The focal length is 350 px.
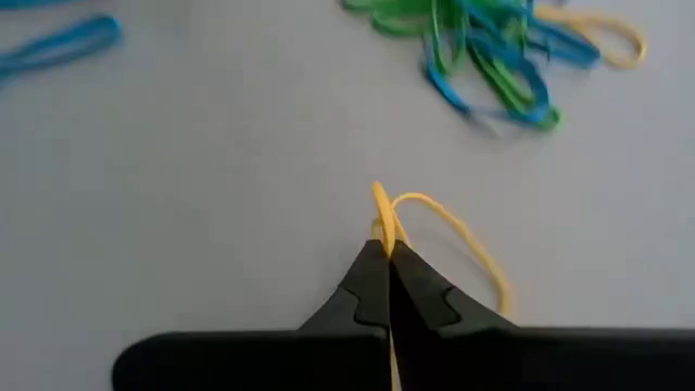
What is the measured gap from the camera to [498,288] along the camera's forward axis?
0.142 metres

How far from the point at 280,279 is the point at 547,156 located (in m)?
0.134

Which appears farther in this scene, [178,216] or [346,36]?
[346,36]

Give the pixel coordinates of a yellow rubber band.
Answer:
(456,235)

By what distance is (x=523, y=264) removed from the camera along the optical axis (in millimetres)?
147

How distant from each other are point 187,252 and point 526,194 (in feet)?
0.481

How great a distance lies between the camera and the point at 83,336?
0.414ft

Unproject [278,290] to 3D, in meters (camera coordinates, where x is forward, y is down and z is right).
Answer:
(0.136, 0.036, -0.029)

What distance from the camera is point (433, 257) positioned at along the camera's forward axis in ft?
0.478

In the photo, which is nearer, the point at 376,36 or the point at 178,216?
the point at 178,216

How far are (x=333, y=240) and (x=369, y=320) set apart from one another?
85 millimetres

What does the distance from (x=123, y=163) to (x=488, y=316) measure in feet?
0.513

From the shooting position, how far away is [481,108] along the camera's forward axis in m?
0.173

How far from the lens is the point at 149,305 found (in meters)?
0.131

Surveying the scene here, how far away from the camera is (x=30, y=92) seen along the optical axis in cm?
16.1

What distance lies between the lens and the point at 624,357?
0.035 m

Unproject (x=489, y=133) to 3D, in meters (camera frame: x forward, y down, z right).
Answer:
(0.170, -0.031, 0.066)

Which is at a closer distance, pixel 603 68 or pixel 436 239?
pixel 436 239
